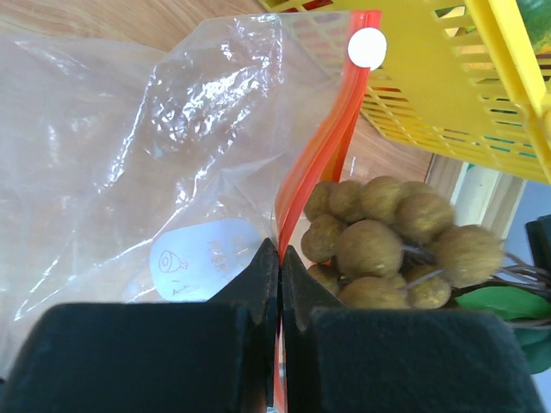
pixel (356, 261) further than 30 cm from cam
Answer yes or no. No
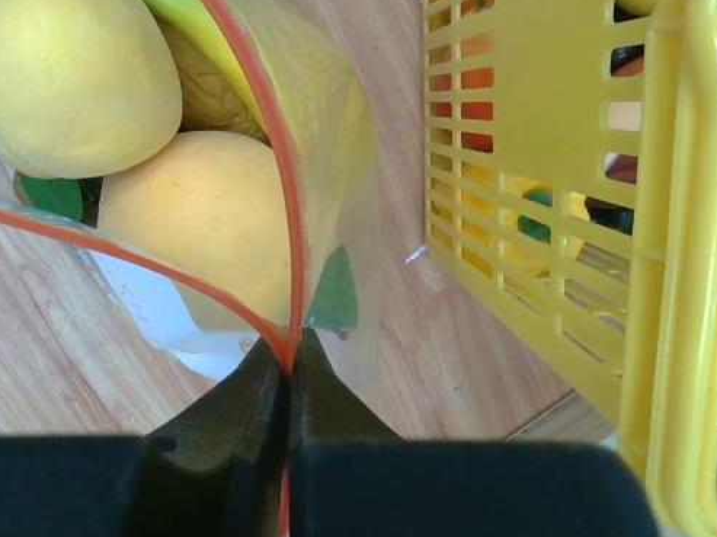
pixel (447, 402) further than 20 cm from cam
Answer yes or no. Yes
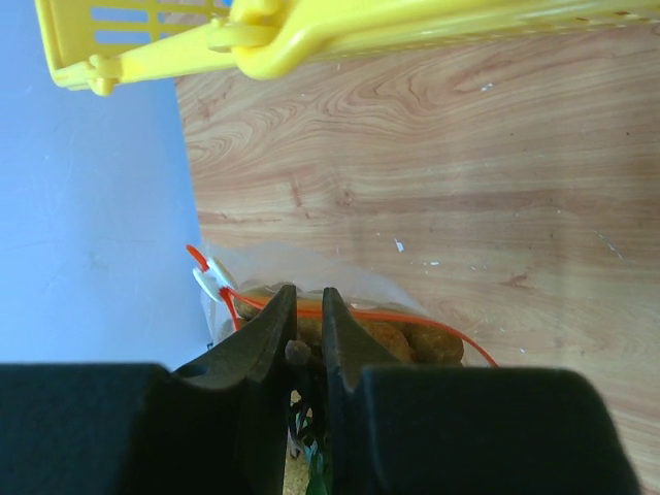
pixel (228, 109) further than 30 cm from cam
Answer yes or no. Yes
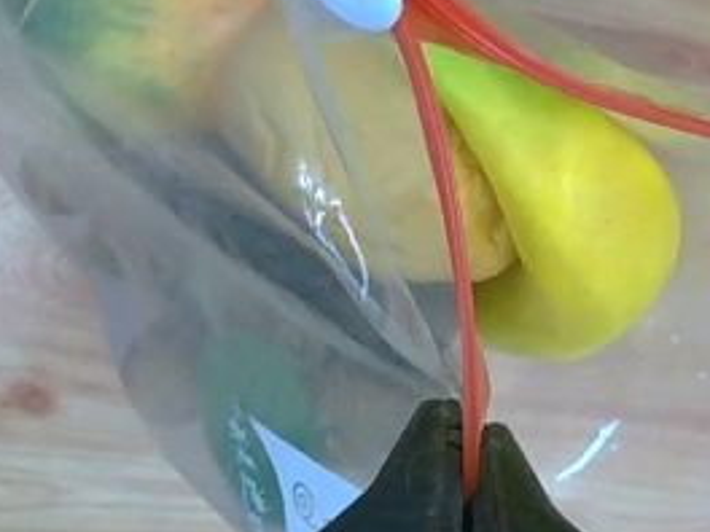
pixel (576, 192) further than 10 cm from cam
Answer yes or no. Yes
